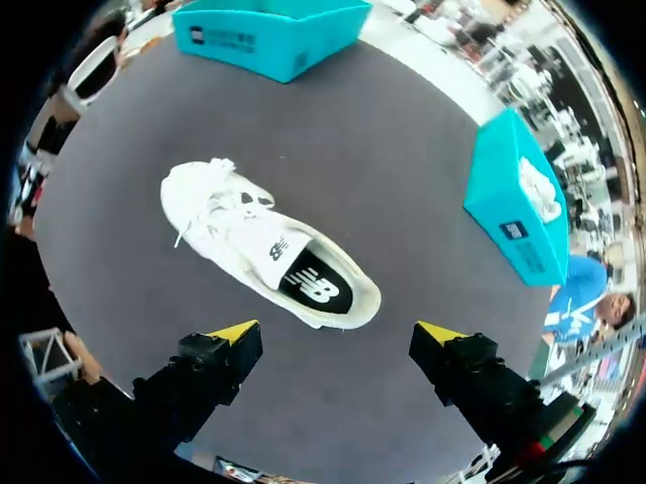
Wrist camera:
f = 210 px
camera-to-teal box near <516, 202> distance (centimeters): 26
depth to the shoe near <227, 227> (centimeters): 19
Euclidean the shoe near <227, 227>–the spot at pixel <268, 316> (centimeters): 13
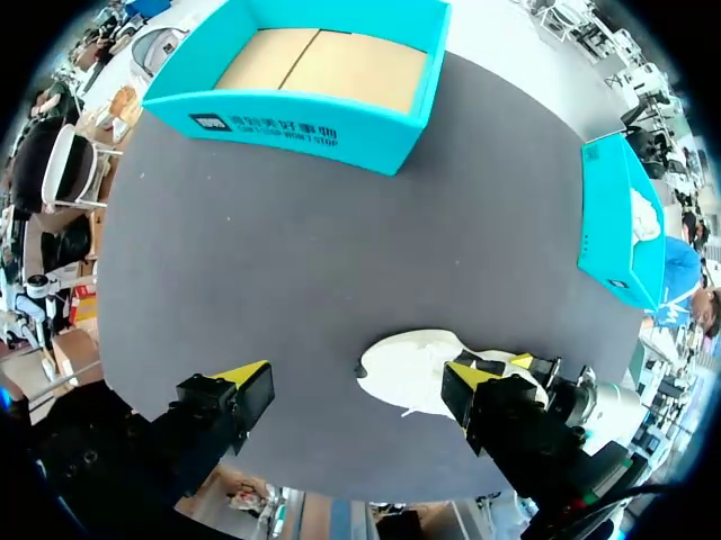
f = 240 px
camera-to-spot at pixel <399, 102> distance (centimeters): 29
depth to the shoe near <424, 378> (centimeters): 26
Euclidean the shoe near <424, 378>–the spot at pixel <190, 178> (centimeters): 45
